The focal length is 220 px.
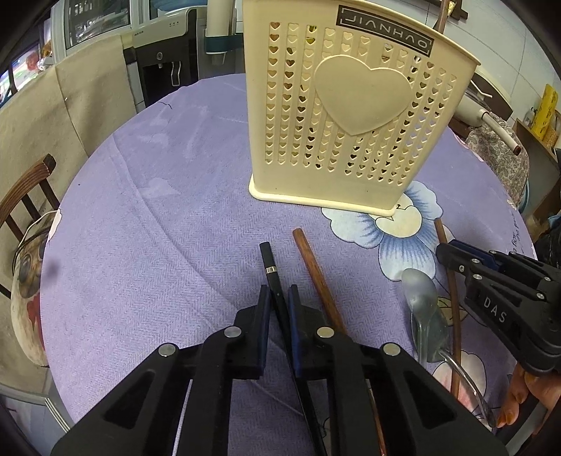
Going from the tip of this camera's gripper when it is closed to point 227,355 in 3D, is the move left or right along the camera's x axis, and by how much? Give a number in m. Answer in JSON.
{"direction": "left", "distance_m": 0.018}

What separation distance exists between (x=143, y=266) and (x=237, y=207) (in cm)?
8.6

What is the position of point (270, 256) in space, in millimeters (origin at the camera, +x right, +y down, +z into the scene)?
(-6, 13, 140)

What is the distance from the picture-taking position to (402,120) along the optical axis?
10.2 cm

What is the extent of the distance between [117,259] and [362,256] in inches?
7.33

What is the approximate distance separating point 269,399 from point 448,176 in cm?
32.3

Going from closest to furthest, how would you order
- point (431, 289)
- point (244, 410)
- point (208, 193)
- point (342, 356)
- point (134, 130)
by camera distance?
1. point (342, 356)
2. point (244, 410)
3. point (431, 289)
4. point (208, 193)
5. point (134, 130)

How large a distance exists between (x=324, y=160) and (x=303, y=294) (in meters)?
0.089

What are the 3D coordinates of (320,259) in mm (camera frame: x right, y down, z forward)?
(28, 16, 145)

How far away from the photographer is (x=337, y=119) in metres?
0.109

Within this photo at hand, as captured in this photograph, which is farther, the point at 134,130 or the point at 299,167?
the point at 134,130

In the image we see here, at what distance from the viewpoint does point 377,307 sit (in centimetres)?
12.7

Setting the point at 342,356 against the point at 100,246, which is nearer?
the point at 342,356

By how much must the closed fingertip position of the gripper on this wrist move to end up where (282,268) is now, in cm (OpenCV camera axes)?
(0.2, -1.4, 0.9)

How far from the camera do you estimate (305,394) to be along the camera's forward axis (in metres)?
0.094

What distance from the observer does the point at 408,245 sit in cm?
15.7

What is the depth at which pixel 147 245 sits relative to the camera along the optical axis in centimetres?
14.1

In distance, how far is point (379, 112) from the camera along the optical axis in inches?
3.93

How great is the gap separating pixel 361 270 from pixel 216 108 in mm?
296

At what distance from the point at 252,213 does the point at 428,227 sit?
163 millimetres

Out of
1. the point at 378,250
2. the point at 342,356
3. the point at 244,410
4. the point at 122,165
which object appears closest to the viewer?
the point at 342,356

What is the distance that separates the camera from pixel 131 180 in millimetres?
181

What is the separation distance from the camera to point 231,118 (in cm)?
25.5

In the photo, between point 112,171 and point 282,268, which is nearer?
point 282,268

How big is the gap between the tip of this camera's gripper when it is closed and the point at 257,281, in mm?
16

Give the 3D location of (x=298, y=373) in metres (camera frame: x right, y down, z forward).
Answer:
(0.006, 0.048, 0.064)

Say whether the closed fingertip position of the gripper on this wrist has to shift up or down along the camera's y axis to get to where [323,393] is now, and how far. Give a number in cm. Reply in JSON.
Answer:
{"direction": "down", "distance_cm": 5.4}
